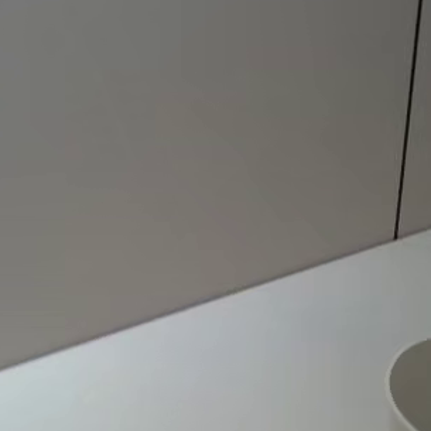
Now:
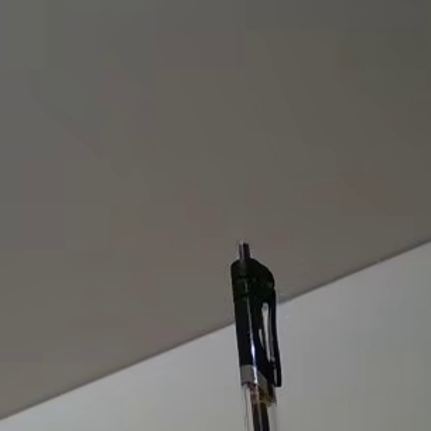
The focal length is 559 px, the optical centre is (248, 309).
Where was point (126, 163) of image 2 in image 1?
[48, 158]
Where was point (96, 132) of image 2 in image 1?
[19, 123]
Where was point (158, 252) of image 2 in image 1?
[75, 249]
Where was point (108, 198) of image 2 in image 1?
[26, 191]
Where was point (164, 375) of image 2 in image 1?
[72, 374]
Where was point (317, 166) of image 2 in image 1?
[241, 179]
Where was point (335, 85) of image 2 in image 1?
[266, 103]
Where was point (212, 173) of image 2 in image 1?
[137, 176]
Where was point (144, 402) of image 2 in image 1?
[49, 402]
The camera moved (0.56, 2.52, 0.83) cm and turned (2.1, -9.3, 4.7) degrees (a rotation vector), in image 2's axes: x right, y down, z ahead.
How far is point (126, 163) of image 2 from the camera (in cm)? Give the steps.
Same point in image 1: (48, 158)
Lens distortion: small
With the camera's turn undone = (48, 158) rotated by (-2.1, 9.3, -4.7) degrees = (137, 198)
Parallax in y = 198 - 163 = 35 px
Pixels from centre = 198 - 309 = -111 px
Depth = (focal length × move down - pixels from centre × move ahead) / parallax = (559 × 2.52 - (-111) × 0.83) / 35 = (1408.68 - (-92.13)) / 35 = 1500.81 / 35 = 42.9 cm
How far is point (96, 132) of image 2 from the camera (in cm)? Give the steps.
Same point in image 1: (19, 123)
Lens distortion: small
With the camera's turn undone = (19, 123) rotated by (-2.1, 9.3, -4.7) degrees = (108, 169)
Parallax in y = 169 - 132 = 37 px
Pixels from centre = 169 - 309 = -140 px
Depth = (focal length × move down - pixels from centre × move ahead) / parallax = (559 × 2.52 - (-140) × 0.83) / 37 = (1408.68 - (-116.2)) / 37 = 1524.88 / 37 = 41.2 cm
